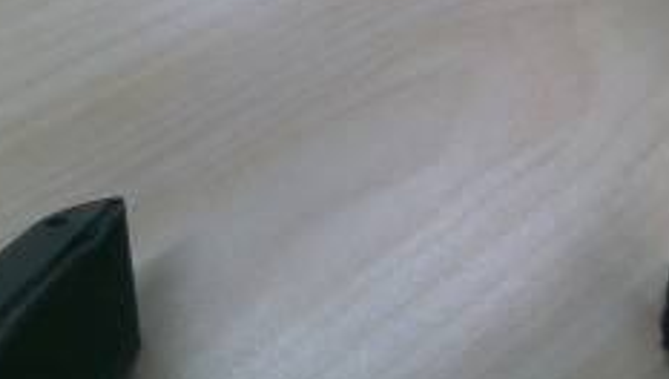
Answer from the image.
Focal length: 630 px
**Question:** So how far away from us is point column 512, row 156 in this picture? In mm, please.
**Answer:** roughly 118 mm

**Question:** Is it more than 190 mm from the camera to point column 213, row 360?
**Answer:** nope

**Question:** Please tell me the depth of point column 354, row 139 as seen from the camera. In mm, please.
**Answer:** roughly 120 mm

